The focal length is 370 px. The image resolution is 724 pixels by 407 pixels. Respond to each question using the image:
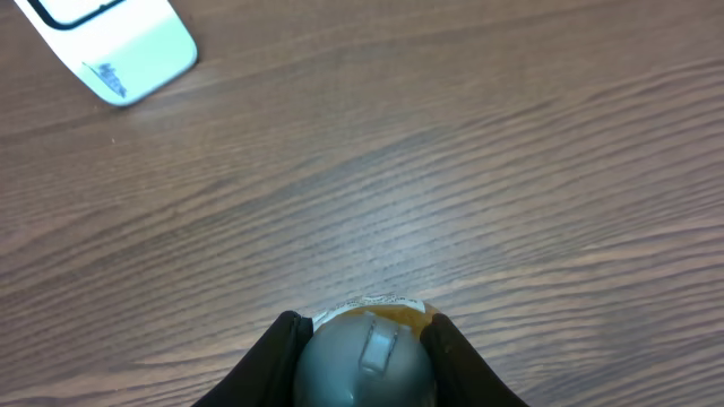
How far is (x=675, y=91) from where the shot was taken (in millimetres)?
293

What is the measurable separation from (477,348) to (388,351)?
18.4cm

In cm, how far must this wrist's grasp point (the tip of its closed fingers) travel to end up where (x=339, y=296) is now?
16.1

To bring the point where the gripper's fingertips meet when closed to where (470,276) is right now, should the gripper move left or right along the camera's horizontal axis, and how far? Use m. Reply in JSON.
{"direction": "right", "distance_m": 0.075}

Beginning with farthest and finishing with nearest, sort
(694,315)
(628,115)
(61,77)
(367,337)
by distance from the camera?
1. (61,77)
2. (628,115)
3. (694,315)
4. (367,337)

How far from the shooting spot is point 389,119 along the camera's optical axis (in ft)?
0.978

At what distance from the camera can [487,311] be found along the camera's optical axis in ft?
0.804

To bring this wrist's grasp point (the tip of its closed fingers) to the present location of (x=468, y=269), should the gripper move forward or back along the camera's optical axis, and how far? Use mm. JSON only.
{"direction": "forward", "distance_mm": 160}

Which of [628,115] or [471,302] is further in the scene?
[628,115]

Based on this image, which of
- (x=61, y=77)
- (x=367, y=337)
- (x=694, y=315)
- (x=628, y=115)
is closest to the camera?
(x=367, y=337)

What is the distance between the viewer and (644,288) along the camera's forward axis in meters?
0.244

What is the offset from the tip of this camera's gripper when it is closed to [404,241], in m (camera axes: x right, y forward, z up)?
(0.030, 0.169, 0.007)

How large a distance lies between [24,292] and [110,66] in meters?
0.179

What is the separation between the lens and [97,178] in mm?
295

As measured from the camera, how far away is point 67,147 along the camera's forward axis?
0.306 meters

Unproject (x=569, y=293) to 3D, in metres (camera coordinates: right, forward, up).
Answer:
(0.139, 0.246, -0.060)

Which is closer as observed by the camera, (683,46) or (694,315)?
(694,315)

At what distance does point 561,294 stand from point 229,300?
22.8 centimetres

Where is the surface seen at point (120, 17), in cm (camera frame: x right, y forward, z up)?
(-18.0, 26.9, 13.9)

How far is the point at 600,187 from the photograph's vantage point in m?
0.270

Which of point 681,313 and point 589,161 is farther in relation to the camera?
point 589,161

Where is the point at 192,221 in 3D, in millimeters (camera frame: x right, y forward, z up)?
(-129, 278, -13)

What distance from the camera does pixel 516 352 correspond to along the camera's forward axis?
236 mm

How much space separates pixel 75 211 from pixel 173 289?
109 millimetres

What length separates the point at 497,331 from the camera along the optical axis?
240 mm

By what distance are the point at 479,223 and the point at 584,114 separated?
128 mm

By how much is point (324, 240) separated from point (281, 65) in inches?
6.49
